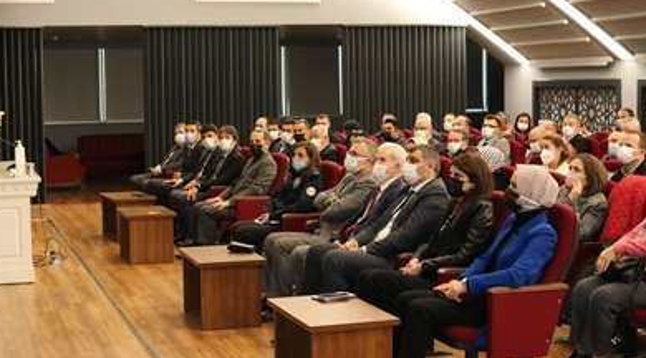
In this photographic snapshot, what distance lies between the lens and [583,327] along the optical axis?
595 centimetres

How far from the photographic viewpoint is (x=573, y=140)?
39.7 feet

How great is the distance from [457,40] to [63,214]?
7131 millimetres

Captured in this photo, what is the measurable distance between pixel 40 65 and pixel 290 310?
11.4 metres

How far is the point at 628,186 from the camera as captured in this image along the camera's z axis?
654 cm

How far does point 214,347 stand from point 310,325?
179 cm

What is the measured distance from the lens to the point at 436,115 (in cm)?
1844

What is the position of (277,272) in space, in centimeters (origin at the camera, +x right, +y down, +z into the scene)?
(-30, 62, 760)

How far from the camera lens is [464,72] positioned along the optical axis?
60.8ft

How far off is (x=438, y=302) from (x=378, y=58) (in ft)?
42.1

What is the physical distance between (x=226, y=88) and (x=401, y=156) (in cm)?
1039

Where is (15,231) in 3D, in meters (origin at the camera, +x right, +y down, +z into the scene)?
(-2.17, 0.37, 8.13)

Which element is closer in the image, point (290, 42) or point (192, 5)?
point (192, 5)

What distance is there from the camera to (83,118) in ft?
64.8

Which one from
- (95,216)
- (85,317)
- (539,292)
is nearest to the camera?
(539,292)

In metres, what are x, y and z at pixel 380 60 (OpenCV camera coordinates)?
(0.89, -1.84, 18.05)

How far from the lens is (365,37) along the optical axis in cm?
1795

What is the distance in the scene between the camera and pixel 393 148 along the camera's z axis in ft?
23.4

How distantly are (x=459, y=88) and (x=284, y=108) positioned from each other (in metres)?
3.28

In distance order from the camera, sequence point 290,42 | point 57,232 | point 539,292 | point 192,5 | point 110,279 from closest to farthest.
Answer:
point 539,292 < point 110,279 < point 57,232 < point 192,5 < point 290,42

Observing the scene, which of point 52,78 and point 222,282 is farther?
point 52,78

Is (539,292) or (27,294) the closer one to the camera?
(539,292)

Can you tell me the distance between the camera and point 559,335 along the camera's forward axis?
23.1 ft
